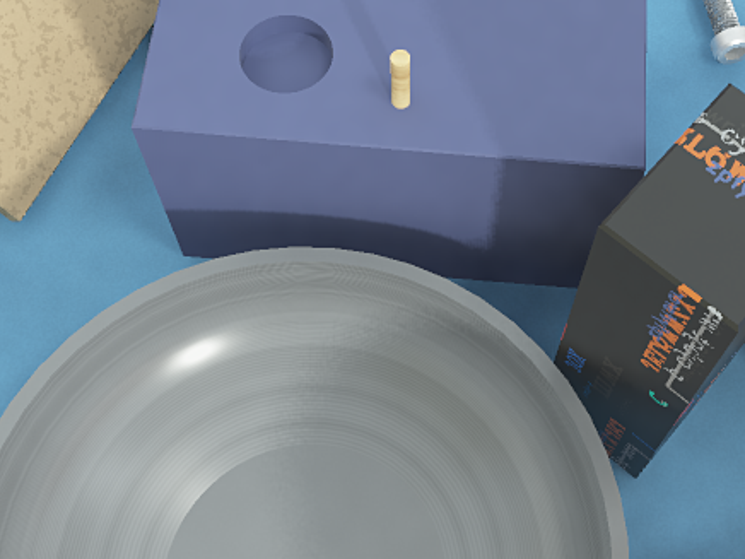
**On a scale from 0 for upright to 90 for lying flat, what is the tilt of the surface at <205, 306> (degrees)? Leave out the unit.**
20

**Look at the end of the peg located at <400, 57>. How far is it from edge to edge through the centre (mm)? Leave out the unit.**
4

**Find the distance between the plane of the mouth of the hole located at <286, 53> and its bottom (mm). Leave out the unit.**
7

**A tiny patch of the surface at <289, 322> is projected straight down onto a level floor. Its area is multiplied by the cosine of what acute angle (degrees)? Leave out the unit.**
45

